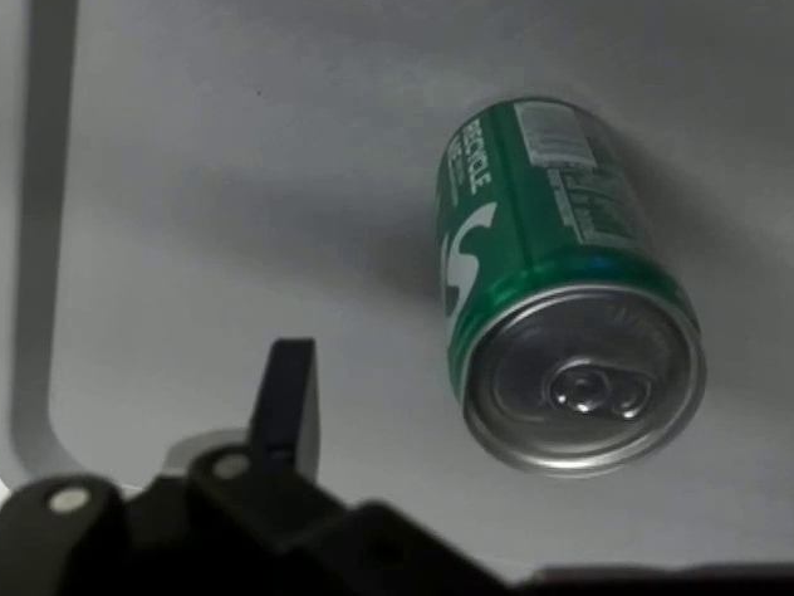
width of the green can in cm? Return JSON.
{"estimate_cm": 4.8}

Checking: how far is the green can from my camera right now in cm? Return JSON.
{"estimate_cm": 19.6}

